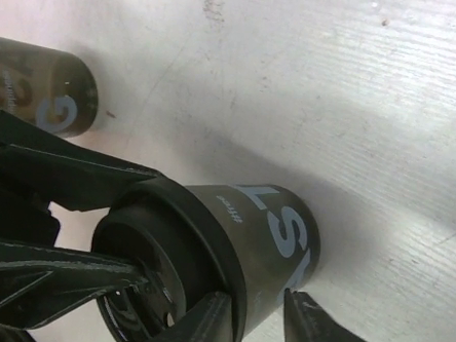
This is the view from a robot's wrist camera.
- distance from fingertips to the cup located at <45, 86>?
(A) 4.9 centimetres
(B) 10.5 centimetres
(C) 22.4 centimetres
(D) 47.9 centimetres
- (C)
